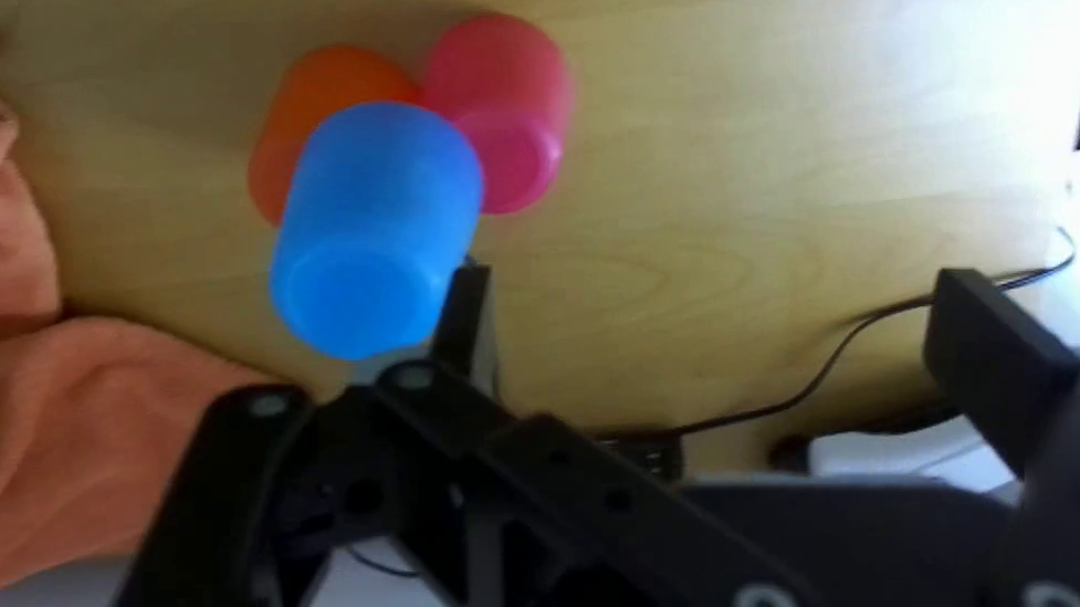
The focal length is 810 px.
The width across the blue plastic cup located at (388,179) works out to 6.3 centimeters.
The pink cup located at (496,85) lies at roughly 33.5 centimeters from the camera.
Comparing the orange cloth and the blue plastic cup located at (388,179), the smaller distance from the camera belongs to the blue plastic cup.
